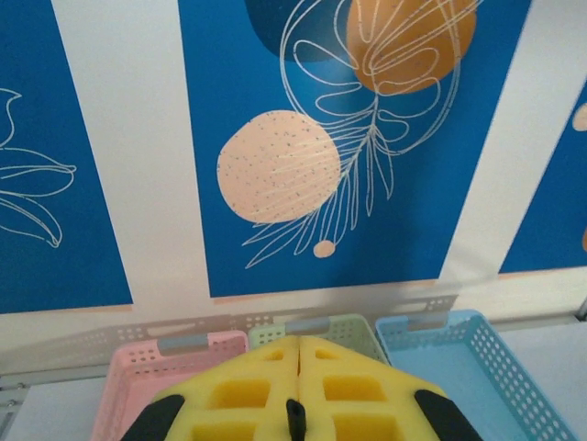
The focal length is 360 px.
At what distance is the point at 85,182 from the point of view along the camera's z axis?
1.524ft

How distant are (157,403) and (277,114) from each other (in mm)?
429

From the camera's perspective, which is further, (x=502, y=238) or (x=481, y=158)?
(x=502, y=238)

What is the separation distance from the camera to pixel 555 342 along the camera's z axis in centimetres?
72.1

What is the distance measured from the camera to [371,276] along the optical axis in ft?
2.097

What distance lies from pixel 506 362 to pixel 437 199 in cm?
29.9

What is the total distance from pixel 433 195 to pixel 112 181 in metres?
0.467

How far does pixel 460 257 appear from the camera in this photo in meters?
0.651

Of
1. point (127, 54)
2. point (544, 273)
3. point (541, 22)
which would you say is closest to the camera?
point (127, 54)

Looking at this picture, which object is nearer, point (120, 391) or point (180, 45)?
point (180, 45)

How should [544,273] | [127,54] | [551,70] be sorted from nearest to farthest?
[127,54], [551,70], [544,273]

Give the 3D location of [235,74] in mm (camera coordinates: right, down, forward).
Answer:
(-69, -170, 423)

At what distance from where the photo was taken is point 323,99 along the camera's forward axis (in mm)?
456

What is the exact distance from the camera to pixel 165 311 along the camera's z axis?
60.6 cm

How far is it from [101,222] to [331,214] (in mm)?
330

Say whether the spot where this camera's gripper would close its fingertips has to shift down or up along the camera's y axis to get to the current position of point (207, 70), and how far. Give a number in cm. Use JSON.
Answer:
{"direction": "up", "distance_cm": 20.8}

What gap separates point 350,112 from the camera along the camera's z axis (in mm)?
471

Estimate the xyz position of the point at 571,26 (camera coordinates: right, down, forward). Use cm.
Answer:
(35.4, -24.6, 45.6)

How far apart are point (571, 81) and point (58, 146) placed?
2.248 feet

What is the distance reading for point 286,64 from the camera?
1.399ft

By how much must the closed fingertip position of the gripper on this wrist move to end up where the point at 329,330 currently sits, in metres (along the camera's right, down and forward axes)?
(0.062, 0.161, 0.549)

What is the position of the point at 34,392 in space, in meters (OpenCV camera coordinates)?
(-0.425, 0.282, 0.584)

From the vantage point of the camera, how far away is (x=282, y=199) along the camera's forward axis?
0.526m

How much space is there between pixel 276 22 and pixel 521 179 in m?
0.452

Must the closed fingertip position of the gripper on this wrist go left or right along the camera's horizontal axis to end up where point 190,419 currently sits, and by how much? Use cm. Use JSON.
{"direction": "left", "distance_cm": 1.8}

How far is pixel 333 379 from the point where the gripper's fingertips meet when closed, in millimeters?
24

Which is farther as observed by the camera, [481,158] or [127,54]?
[481,158]
